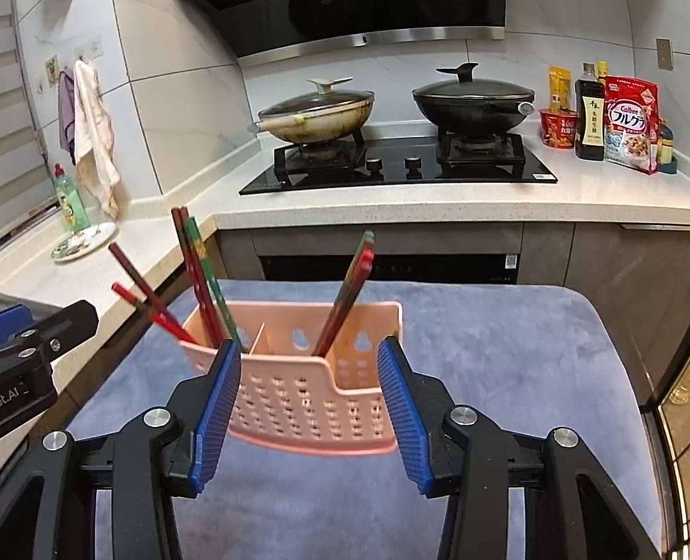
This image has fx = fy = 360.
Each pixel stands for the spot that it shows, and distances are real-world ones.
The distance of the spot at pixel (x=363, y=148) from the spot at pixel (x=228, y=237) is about 0.498 metres.
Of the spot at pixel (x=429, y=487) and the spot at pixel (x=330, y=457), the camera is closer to the spot at pixel (x=429, y=487).
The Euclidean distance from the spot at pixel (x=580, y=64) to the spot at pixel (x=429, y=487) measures 1.350 metres.
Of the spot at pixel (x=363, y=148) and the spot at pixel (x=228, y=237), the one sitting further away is the spot at pixel (x=363, y=148).
